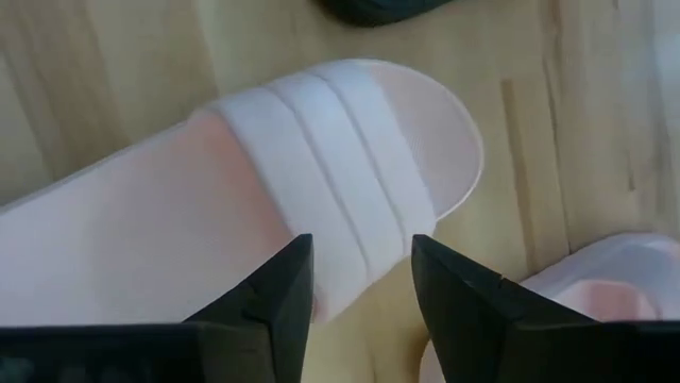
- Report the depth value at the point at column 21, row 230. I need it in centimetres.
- 12.0 cm, roughly.
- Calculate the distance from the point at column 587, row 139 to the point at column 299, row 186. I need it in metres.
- Approximately 0.256 m.
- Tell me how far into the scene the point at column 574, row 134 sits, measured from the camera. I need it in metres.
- Depth: 0.259 m.
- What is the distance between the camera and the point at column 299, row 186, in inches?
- That's 4.6 in.
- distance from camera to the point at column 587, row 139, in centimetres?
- The camera is 26.5 cm from the point at column 587, row 139.
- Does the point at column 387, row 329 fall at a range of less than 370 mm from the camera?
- yes
